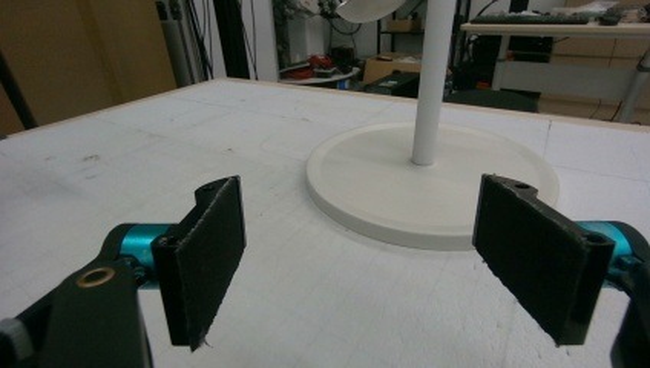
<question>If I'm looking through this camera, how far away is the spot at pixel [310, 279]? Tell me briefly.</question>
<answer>The spot at pixel [310, 279] is at a depth of 19.7 cm.</answer>
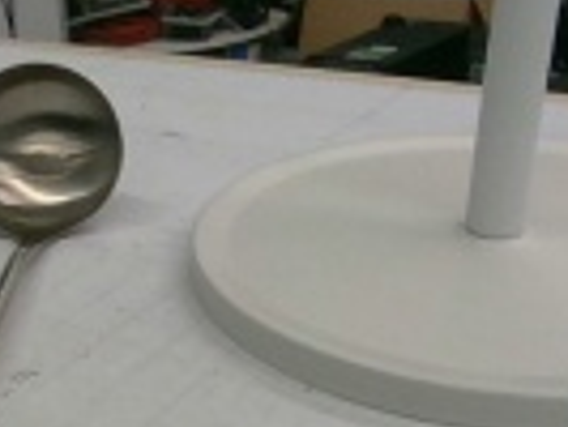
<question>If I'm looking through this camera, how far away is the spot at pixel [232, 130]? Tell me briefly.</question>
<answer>The spot at pixel [232, 130] is at a depth of 48.7 cm.</answer>
